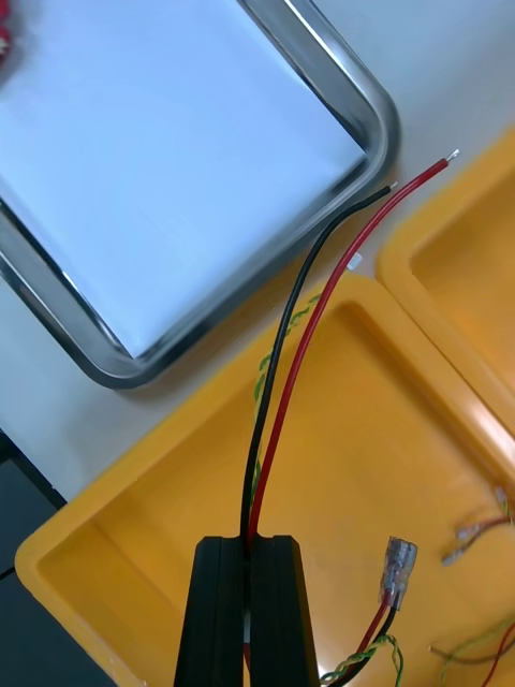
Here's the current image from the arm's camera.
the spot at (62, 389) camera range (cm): 33.0
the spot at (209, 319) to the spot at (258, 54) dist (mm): 174
